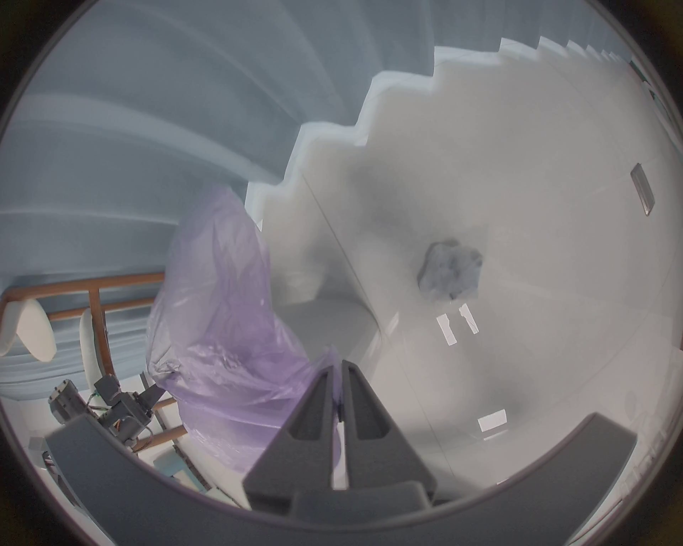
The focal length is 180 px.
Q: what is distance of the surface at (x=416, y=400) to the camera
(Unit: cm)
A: 32.0
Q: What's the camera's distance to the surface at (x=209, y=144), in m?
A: 0.205
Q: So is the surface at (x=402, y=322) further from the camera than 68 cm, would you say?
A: no
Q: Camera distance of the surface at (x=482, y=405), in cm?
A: 26.1
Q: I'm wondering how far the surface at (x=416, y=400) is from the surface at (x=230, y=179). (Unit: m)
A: 0.650
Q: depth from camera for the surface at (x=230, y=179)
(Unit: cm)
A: 37.0
